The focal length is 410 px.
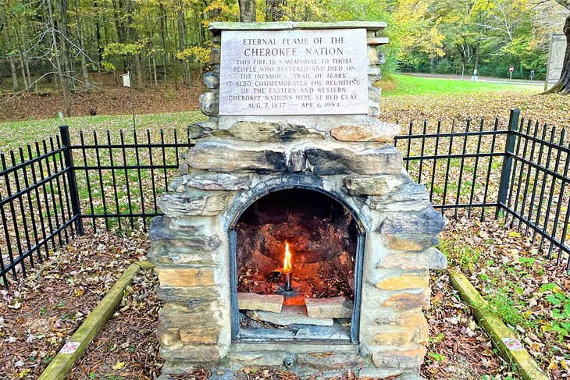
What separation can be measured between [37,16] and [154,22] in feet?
20.4

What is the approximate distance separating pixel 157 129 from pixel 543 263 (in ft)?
36.2

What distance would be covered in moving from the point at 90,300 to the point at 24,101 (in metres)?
22.5

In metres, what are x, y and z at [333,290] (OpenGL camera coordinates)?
(0.44, -0.91, -3.76)

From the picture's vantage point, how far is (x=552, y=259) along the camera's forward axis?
4.55 m

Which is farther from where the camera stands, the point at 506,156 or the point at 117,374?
the point at 506,156

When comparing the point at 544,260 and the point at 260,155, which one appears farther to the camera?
the point at 544,260

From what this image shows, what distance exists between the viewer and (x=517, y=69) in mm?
34719

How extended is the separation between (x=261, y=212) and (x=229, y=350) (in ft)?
4.30

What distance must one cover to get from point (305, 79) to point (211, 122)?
73cm

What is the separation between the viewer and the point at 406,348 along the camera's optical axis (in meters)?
3.19

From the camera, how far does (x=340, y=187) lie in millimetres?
2920

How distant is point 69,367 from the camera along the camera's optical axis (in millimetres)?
3254

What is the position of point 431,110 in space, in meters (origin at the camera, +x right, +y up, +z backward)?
(4.03, 2.19, -11.38)

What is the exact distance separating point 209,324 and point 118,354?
0.93 m

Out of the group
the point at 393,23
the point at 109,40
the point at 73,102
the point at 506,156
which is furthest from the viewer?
the point at 109,40

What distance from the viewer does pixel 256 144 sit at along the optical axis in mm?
2891

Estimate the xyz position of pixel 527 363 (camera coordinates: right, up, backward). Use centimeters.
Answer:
(185, -132, -316)

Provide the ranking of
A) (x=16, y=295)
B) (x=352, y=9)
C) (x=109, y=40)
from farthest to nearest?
(x=109, y=40) → (x=352, y=9) → (x=16, y=295)

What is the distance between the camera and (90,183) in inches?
298

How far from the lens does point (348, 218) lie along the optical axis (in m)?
3.62

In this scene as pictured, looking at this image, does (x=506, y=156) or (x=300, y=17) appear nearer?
(x=506, y=156)

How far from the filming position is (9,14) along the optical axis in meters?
20.9
